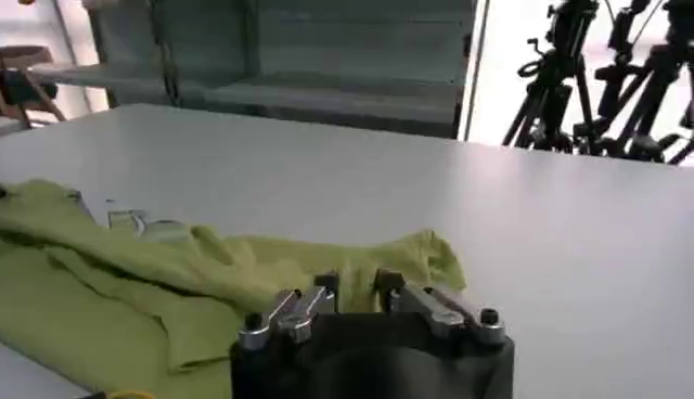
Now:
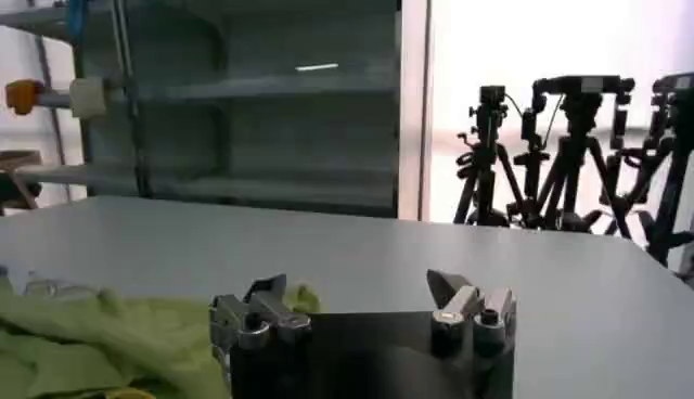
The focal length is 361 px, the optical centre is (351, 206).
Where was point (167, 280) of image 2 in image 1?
[250, 212]
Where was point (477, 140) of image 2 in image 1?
[552, 47]
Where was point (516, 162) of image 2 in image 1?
[597, 75]
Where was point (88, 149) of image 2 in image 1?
[101, 45]
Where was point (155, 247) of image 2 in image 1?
[221, 170]
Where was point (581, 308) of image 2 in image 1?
out of view
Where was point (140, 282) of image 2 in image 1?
[221, 214]
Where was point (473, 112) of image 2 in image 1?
[553, 11]
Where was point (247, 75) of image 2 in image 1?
out of view
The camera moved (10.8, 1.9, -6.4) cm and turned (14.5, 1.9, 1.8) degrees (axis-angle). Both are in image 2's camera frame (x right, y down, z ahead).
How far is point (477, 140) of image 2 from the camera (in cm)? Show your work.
Match in image 1: (552, 47)
Lens distortion: small
Corrected for the turn = (552, 47) rotated by (-14.5, -1.9, -1.8) degrees = (519, 143)
Parallax in x = 519 - 477 = 42 px
Pixels from centre = 519 - 351 = 168 px
Depth = (focal length * move right - pixels from centre * move ahead) / parallax = (361 * 10.8 - 168 * (-6.4)) / 42 = (3898.8 - (-1075.2)) / 42 = 4974 / 42 = 118.4 cm
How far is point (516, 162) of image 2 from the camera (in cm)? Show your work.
Match in image 1: (597, 75)
Lens distortion: small
Corrected for the turn = (597, 75) rotated by (-14.5, -1.9, -1.8) degrees = (564, 166)
Parallax in x = 564 - 516 = 48 px
Pixels from centre = 564 - 351 = 213 px
Depth = (focal length * move right - pixels from centre * move ahead) / parallax = (361 * 10.8 - 213 * (-6.4)) / 48 = (3898.8 - (-1363.2)) / 48 = 5262 / 48 = 109.6 cm
